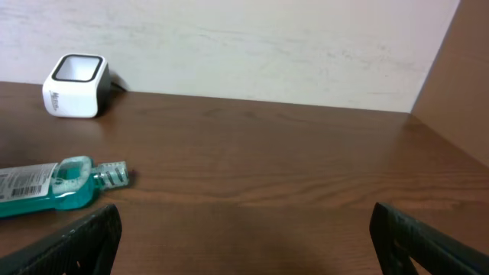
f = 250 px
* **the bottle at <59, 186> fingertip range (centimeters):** 25.6
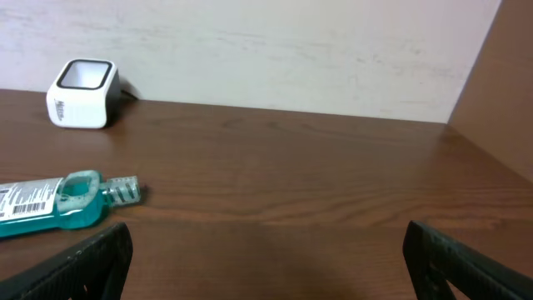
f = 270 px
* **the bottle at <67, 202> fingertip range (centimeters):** 25.6
